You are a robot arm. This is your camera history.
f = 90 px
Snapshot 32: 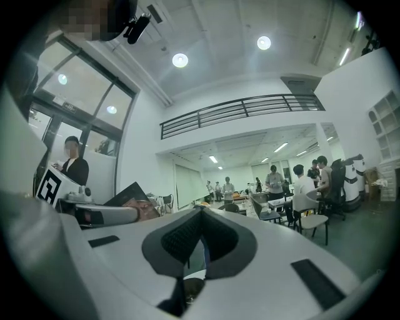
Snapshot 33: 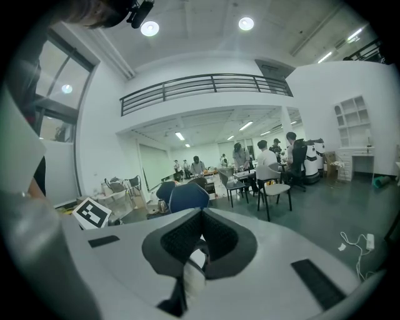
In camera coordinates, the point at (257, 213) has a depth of 149 cm.
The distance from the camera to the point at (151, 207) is 296 cm.
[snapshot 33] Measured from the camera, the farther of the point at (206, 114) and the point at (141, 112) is the point at (206, 114).
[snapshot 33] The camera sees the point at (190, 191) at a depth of 111 cm.
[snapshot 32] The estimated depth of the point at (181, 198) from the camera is 466 cm.
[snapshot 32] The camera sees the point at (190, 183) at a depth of 592 cm.
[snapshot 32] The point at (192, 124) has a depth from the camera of 337 cm.
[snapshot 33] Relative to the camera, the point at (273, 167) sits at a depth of 162 cm.
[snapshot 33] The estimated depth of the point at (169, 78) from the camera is 271 cm.
